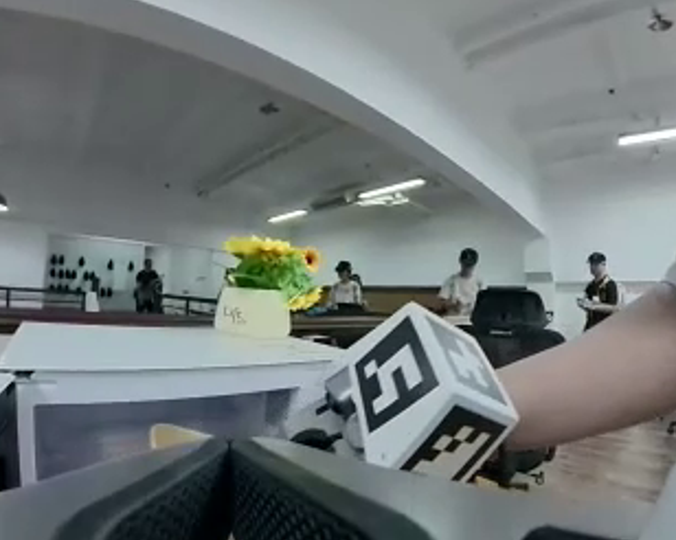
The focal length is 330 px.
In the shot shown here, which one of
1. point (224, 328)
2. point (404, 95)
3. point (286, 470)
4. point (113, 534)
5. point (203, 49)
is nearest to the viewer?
point (113, 534)

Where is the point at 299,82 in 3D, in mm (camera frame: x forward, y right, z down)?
(1442, -140, -879)

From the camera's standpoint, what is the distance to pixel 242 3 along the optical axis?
1.130 m

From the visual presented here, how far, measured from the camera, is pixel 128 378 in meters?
0.224

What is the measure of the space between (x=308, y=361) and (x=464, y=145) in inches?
104.80

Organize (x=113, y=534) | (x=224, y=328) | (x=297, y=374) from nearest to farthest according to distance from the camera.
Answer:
(x=113, y=534) < (x=297, y=374) < (x=224, y=328)

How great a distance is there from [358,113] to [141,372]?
1804 millimetres

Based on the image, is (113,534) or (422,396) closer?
(113,534)

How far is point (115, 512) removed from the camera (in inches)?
1.95

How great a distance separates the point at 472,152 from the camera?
271.2cm

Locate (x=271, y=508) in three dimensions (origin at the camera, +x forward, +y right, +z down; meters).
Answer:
(0.079, -0.015, 0.066)

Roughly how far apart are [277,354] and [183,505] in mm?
311

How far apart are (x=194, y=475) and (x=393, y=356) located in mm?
137

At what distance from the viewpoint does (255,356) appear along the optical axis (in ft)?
1.160

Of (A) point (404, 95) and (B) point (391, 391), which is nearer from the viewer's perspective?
(B) point (391, 391)

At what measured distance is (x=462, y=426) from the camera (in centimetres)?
16.6

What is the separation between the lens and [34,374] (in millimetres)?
166

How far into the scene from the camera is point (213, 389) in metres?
0.284

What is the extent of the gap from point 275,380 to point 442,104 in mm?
2568

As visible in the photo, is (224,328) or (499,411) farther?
(224,328)

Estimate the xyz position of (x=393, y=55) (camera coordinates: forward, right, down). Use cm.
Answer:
(193.6, 41.0, -131.7)

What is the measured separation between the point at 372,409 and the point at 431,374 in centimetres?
4.2

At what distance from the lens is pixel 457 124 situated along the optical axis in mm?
2537
